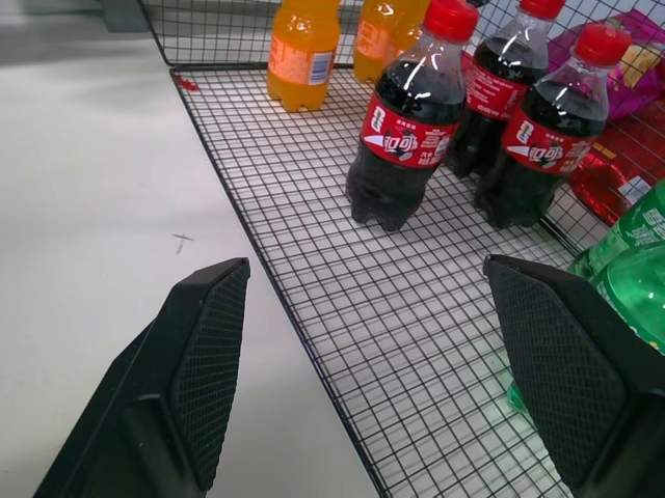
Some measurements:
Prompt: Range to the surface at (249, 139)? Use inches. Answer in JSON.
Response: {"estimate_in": 14.4}

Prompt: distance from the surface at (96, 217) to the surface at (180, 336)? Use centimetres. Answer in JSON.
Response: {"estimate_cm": 24.3}

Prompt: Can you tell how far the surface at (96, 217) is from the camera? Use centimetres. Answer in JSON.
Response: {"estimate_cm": 26.9}

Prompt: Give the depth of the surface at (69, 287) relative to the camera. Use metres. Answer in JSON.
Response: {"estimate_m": 0.232}

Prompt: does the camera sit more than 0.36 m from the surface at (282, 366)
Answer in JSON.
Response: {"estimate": false}

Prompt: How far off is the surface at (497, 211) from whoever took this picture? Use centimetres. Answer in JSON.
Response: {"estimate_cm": 35.0}

